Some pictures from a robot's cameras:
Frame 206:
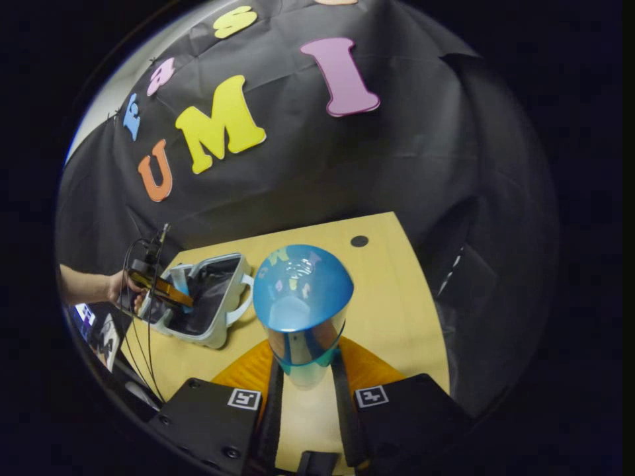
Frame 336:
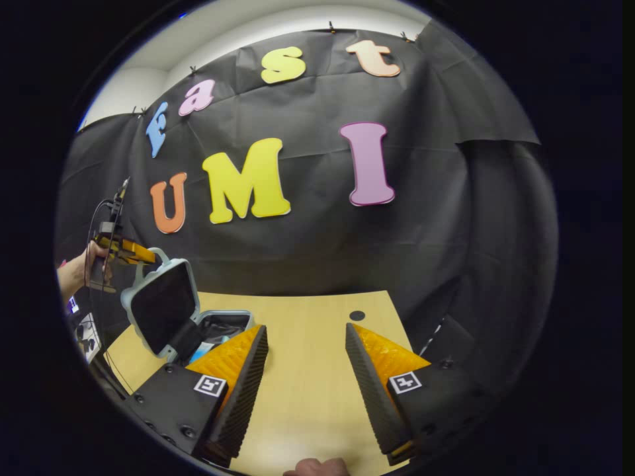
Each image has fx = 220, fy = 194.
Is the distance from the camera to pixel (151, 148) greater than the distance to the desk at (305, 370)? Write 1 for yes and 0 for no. 1
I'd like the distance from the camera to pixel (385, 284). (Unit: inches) 34.1 inches
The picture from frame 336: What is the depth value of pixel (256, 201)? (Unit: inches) 32.4 inches
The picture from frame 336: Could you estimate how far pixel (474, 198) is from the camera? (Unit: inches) 29.7 inches
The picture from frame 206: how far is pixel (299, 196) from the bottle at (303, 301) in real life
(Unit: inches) 30.3 inches
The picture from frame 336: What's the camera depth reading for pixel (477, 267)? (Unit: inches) 30.7 inches
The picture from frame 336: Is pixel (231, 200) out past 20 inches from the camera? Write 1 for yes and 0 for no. 1
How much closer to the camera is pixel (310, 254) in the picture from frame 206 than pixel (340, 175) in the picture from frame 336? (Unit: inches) 27.0 inches
